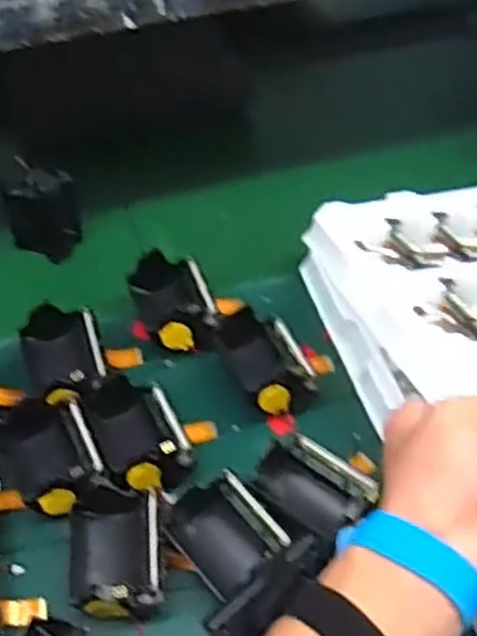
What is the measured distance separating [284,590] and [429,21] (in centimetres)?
67.6

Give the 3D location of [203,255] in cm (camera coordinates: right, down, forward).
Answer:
(-2.9, -5.1, 64.2)

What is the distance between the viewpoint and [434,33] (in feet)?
2.813

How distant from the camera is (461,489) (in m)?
0.362

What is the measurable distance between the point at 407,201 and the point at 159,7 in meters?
0.360

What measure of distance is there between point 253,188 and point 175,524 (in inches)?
13.13

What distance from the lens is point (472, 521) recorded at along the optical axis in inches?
14.27

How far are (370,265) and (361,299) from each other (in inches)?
1.12

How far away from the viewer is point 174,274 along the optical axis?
1.891ft

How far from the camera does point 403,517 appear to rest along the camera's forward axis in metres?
0.358

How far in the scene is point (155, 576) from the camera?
1.412 feet

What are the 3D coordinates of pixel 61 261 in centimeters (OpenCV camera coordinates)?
(-14.5, -4.6, 63.1)

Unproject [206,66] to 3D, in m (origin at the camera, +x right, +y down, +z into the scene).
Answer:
(-0.032, -0.248, 0.781)

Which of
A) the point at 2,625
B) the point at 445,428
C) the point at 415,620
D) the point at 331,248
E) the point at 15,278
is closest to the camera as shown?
the point at 415,620

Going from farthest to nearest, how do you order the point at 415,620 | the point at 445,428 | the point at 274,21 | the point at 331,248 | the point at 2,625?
the point at 274,21, the point at 331,248, the point at 2,625, the point at 445,428, the point at 415,620

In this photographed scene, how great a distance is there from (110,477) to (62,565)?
0.193ft

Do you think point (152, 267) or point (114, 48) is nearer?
point (152, 267)

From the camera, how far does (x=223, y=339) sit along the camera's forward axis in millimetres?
542

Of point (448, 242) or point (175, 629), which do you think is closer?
point (175, 629)

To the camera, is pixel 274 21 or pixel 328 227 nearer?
pixel 328 227

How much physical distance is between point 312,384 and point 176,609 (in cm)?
16.6

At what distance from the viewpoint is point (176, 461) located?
0.477 metres

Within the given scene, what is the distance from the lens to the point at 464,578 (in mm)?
352
